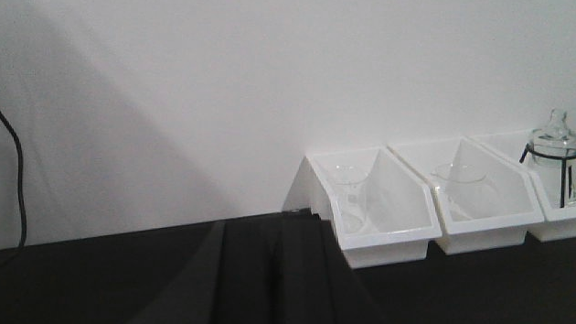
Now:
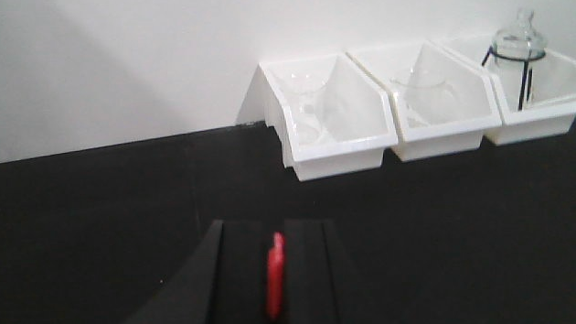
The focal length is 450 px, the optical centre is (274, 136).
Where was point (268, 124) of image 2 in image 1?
[313, 212]
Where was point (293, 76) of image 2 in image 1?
[338, 167]
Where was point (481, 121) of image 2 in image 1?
[523, 216]
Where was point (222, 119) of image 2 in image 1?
[270, 205]
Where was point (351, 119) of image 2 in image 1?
[394, 210]
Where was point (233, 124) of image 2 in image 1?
[280, 210]
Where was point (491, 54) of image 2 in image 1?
[528, 152]
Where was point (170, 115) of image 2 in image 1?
[222, 201]
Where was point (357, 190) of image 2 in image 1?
[401, 281]
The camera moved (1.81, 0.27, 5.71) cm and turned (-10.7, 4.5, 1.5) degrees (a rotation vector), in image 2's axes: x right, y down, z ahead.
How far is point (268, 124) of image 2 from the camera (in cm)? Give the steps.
Match in image 1: (313, 212)
Lens distortion: small
Corrected for the turn = (313, 212) rotated by (10.7, -4.5, -1.5) degrees = (278, 127)
Disparity in x = 278 - 268 = 10 px
Pixels from centre = 278 - 274 = 4 px
Depth = (focal length × move right - pixels from centre × move ahead) / disparity = (450 × 1.81 - 4 × 5.71) / 10 = (814.5 - 22.84) / 10 = 791.66 / 10 = 79.2 cm
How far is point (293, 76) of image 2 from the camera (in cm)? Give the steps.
Match in image 1: (338, 167)
Lens distortion: small
Corrected for the turn = (338, 167) rotated by (10.7, -4.5, -1.5) degrees = (302, 81)
Disparity in x = 302 - 293 = 9 px, too small to triangulate
Depth ≈ 78.5 cm
